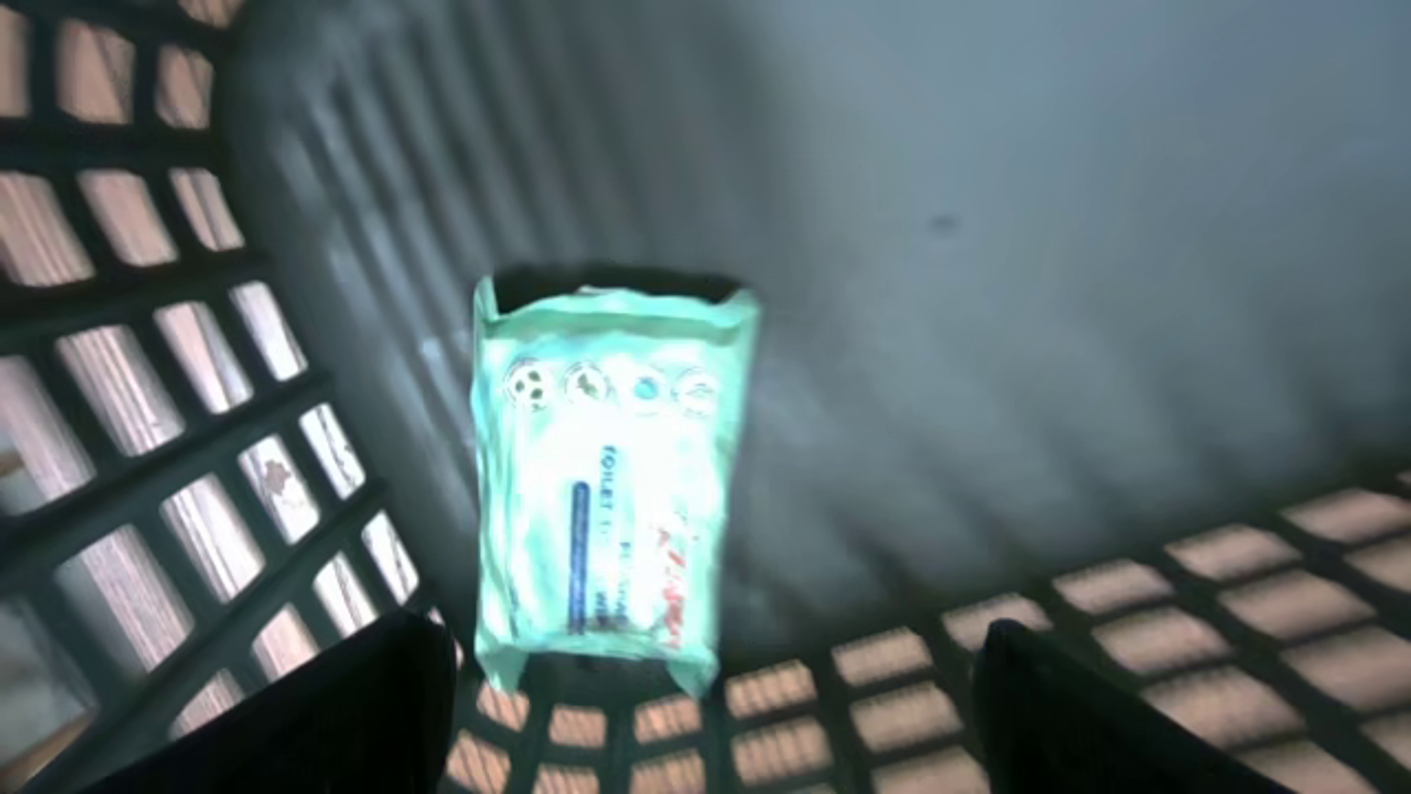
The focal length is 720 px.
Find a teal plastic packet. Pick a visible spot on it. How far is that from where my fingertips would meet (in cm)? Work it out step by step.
Where the fingertips would meet: at (701, 653), depth ≈ 9.5 cm
Teal plastic packet: at (609, 365), depth ≈ 20.0 cm
Ahead = object depth − fingertip depth = 20.0 − 9.5 = 10.5 cm
Right of the fingertips ≈ -2.7 cm
Down from the fingertips ≈ -4.3 cm
Total distance = √(ahead² + right² + down²) = √(10.5² + (-2.7)² + (-4.3)²) = 11.7 cm
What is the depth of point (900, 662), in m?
0.22
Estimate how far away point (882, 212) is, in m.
0.21
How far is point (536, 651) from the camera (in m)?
0.22
